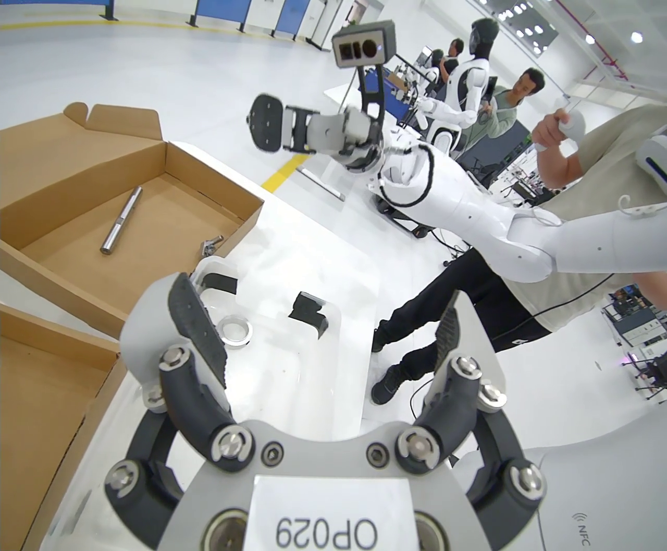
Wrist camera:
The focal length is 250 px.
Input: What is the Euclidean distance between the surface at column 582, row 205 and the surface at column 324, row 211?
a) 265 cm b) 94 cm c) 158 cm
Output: c
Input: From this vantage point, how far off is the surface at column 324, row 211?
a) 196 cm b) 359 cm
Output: a
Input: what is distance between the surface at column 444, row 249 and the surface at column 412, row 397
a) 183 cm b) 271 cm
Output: a
